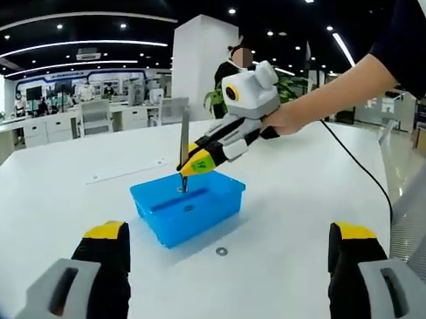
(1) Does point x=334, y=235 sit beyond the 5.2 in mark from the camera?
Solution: no
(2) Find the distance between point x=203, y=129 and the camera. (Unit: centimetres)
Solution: 102.5 cm
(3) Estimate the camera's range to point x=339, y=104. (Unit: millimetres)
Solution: 234 mm
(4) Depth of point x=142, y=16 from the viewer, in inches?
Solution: 108.5 in
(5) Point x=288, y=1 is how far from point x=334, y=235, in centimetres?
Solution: 373.9 cm
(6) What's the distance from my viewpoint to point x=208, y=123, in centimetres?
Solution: 122.6 cm
